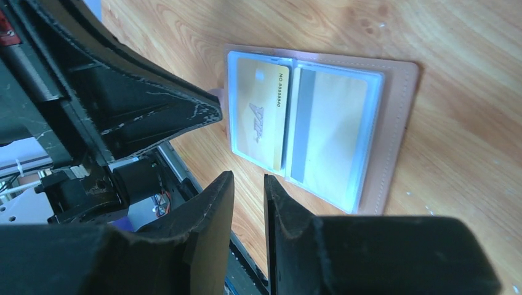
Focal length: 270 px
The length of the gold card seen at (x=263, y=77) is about 0.084 meters.
